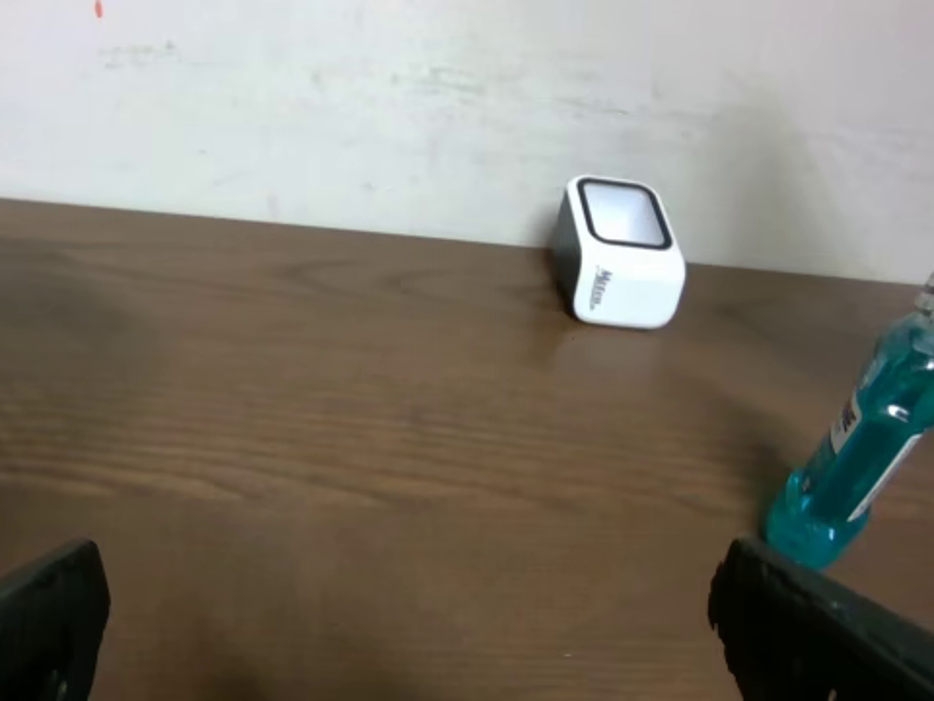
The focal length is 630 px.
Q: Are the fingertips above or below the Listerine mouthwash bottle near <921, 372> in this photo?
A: Below.
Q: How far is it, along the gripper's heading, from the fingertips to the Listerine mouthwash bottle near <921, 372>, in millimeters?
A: 163 millimeters.
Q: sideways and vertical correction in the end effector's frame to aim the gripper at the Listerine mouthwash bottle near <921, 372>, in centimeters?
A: 21.8 centimeters to the right, then 5.2 centimeters down.
